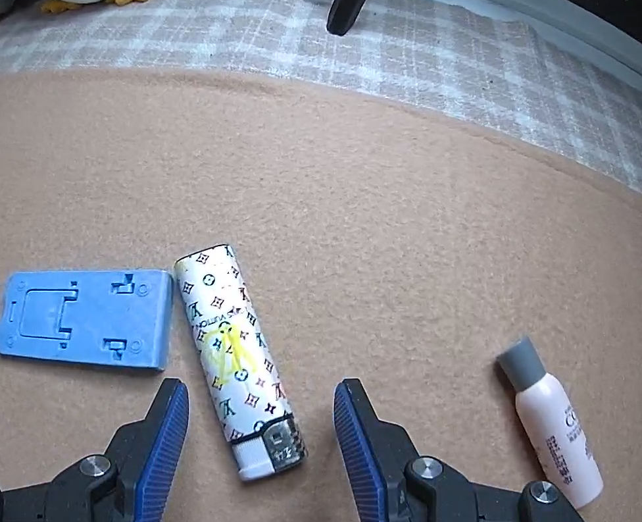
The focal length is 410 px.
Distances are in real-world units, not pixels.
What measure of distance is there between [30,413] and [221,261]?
0.098m

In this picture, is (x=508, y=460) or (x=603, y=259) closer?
(x=508, y=460)

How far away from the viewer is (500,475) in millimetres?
128

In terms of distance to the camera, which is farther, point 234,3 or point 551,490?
point 234,3

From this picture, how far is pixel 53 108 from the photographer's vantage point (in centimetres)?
18.3

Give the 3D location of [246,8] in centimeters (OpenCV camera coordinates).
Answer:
(-4.3, -17.0, 23.2)

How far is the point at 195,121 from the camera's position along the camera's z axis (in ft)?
0.599

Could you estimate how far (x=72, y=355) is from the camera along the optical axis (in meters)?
0.125

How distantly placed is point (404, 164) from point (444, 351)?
0.280ft

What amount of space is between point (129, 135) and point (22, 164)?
0.063 metres

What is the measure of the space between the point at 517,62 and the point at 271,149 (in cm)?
19.5

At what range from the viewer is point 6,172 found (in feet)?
0.535

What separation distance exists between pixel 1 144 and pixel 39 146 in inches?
1.28

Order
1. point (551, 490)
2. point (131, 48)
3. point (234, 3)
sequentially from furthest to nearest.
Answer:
1. point (234, 3)
2. point (131, 48)
3. point (551, 490)

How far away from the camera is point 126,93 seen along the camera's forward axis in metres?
0.189

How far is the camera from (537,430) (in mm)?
125

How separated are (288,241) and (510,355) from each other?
9.6 cm

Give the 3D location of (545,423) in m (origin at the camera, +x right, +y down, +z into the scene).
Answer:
(0.084, 0.056, 0.123)

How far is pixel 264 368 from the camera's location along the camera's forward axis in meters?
0.128

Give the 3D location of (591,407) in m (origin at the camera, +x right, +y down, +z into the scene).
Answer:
(0.122, 0.061, 0.142)

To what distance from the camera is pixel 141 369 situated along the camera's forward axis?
0.418ft

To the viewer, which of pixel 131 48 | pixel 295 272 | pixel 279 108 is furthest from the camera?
pixel 131 48

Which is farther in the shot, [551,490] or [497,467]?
[497,467]
